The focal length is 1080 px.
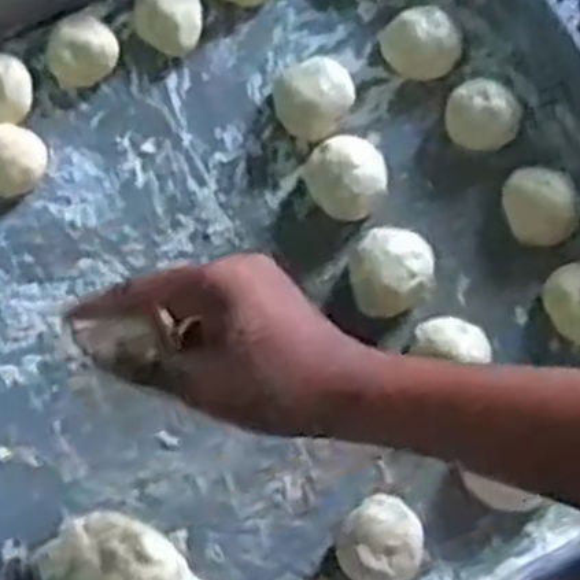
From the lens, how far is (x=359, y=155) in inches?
26.06

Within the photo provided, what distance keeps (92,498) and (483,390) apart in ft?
0.817

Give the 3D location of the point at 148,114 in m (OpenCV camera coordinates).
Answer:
(-0.090, -0.112, 0.684)

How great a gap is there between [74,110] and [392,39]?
20.6cm

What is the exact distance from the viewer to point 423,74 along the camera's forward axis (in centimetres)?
68.7

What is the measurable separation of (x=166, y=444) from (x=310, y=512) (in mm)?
91

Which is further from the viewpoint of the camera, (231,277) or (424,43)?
(424,43)

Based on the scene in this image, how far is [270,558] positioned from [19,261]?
0.231 metres

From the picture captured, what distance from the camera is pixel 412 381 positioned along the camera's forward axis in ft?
1.606

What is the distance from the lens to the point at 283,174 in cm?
68.0

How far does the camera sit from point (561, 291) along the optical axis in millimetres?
651

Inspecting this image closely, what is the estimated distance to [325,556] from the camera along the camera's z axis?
24.02 inches

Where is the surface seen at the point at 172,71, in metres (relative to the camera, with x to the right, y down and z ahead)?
(-0.076, -0.140, 0.693)

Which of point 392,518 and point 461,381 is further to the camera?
point 392,518

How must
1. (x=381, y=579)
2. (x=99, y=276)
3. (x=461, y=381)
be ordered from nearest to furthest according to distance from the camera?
(x=461, y=381) < (x=381, y=579) < (x=99, y=276)

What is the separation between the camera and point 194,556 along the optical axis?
0.605 m

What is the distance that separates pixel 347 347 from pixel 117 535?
18.7 centimetres

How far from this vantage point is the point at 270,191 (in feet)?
2.224

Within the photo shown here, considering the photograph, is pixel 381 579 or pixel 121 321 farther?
pixel 381 579

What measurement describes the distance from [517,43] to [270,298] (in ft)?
0.963

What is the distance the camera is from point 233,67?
0.697 meters

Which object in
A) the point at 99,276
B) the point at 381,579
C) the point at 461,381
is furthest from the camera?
the point at 99,276

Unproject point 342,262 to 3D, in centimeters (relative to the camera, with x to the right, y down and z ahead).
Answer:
(3.1, -1.7, 65.8)
